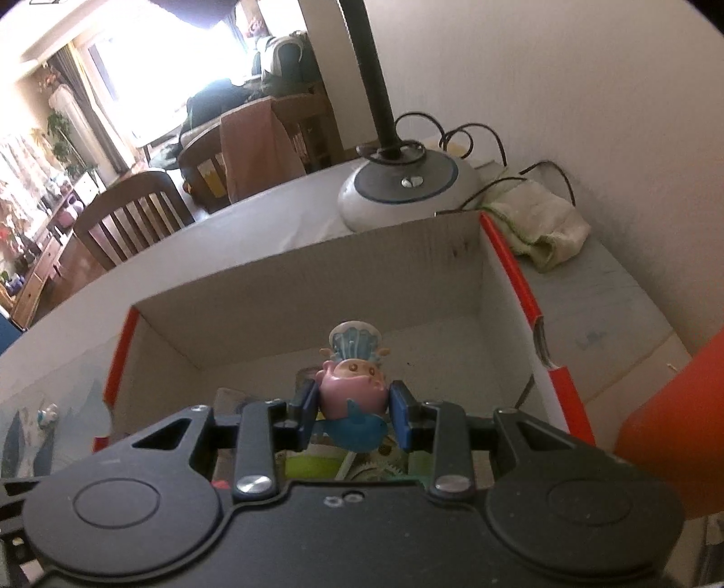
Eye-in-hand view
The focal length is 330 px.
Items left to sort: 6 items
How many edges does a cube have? A cube has 12 edges.
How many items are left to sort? There are 6 items left to sort.
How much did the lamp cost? I can't tell the lamp's price from a photo.
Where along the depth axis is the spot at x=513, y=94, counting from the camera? 36.9 cm
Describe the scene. A black gripper holds a small pink and blue toy figure above an open box with red edges, which has some items inside. The box sits on a table near a round-based stand and a cloth. Wooden chairs and a bright window are in the background.
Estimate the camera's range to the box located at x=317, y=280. 23.1 cm
